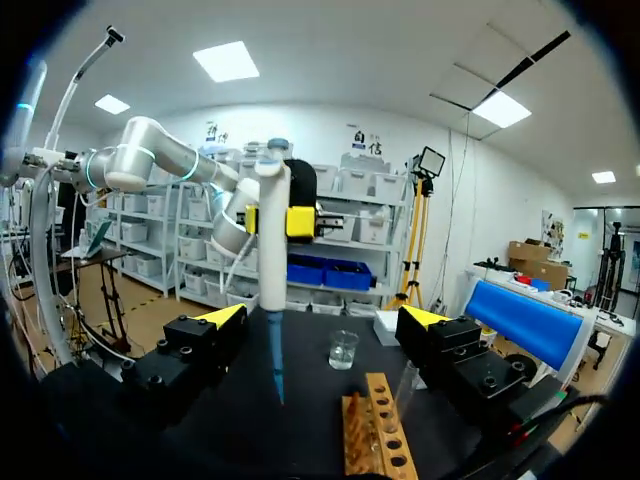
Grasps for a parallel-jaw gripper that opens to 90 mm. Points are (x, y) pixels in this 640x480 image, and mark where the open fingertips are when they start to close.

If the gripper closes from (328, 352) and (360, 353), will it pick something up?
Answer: Yes

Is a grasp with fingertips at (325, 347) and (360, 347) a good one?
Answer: Yes

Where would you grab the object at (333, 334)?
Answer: [[325, 344], [360, 349]]

